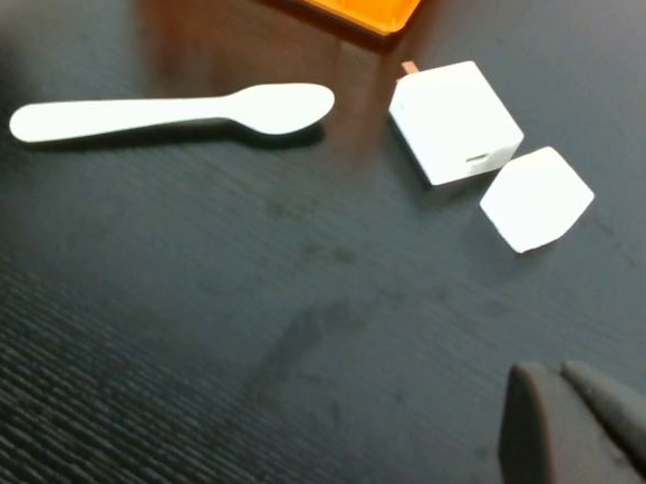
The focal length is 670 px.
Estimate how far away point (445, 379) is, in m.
0.29
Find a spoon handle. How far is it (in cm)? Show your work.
Position in the image: (41, 122)
Edges: (10, 125), (223, 107)
Apparent size = √((223 − 10)² + (125 − 107)²) = 214 px
True size ≈ 10.5 cm
Depth = focal length × true size / apparent size = 670 × 10.5 / 214 = 32.9 cm
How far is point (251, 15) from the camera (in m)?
0.40
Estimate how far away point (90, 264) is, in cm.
30.0
